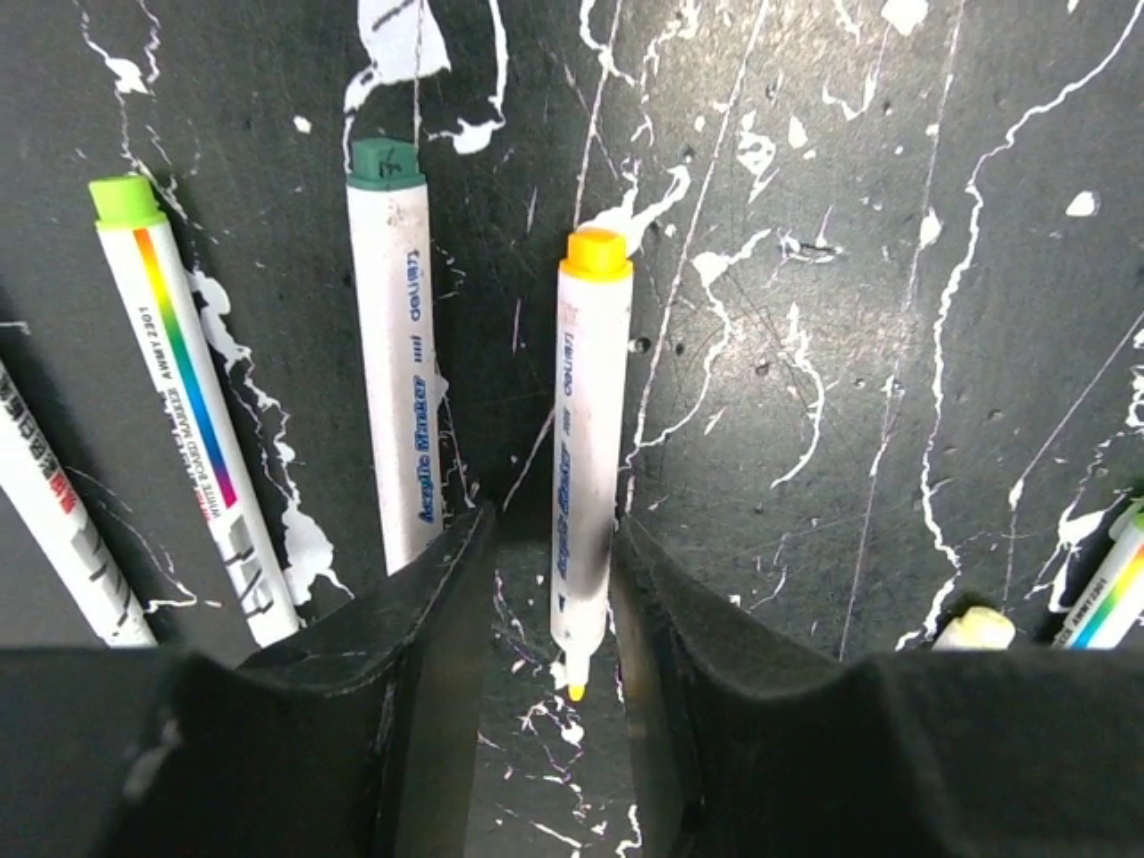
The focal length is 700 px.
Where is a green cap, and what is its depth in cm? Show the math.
Position in the image: (383, 165)
Endpoints: (353, 164), (417, 164)
Apparent size = 417 − 353 = 64 px
Physical size ≈ 1.0 cm
Distance from the camera = focal length × physical size / apparent size = 700 × 1.0 / 64 = 10.9 cm
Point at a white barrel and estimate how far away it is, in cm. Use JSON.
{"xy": [594, 311], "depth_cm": 11.8}
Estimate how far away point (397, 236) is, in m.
0.115
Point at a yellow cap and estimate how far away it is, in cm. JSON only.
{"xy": [597, 251], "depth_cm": 11.6}
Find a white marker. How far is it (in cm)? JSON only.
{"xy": [136, 240], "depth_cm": 11.5}
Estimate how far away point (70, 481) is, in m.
0.148
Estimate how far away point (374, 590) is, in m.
0.095
